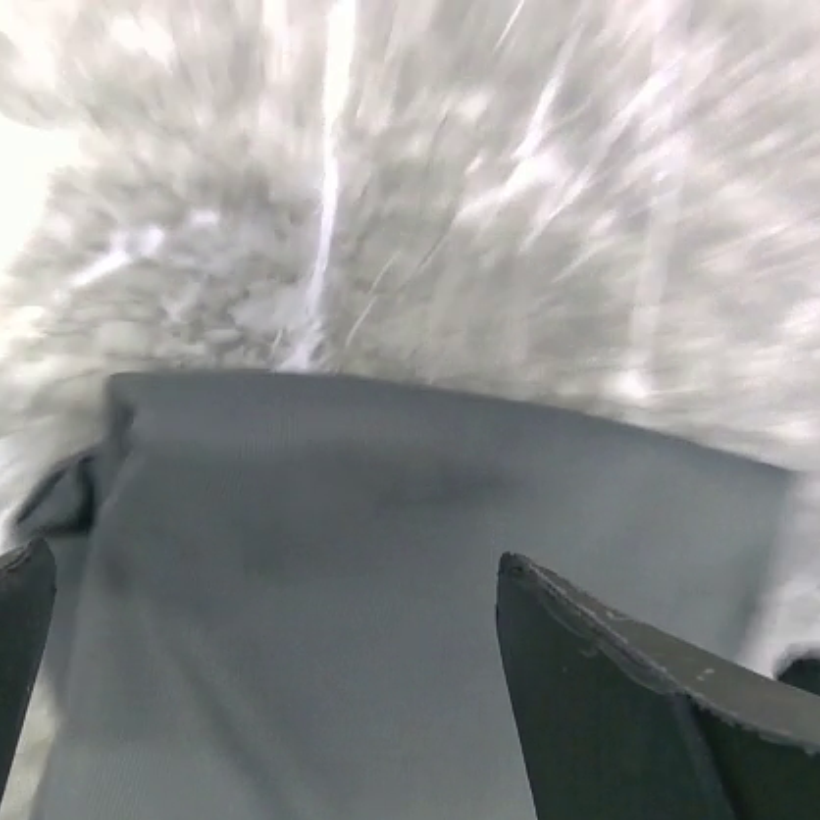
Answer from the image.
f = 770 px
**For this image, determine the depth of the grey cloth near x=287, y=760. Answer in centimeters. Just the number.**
24.7

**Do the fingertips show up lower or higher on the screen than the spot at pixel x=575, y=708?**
higher

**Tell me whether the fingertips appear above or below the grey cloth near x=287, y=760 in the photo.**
above

